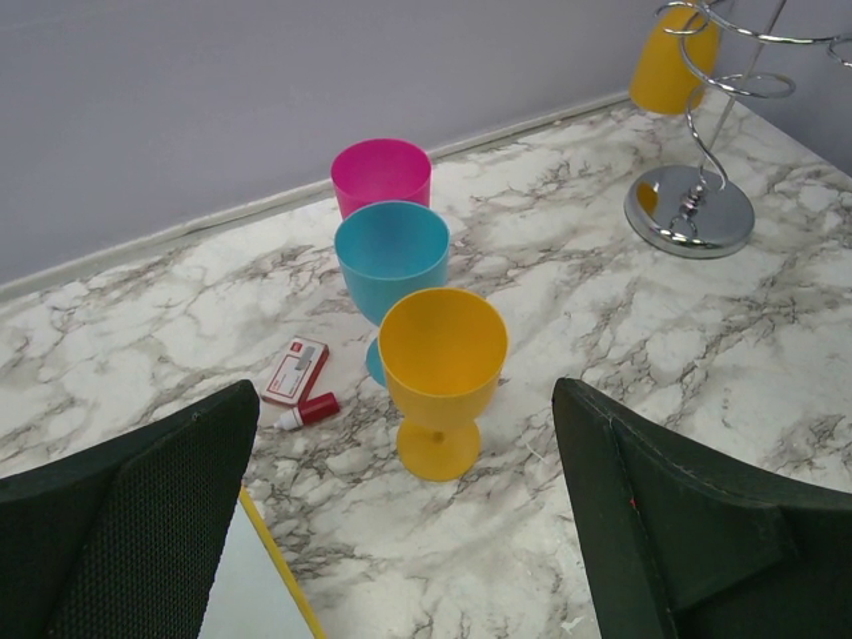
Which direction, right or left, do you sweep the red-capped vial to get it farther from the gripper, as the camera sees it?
left
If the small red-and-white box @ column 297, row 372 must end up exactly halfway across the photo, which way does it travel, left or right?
right
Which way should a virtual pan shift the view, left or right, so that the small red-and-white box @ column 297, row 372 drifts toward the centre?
left
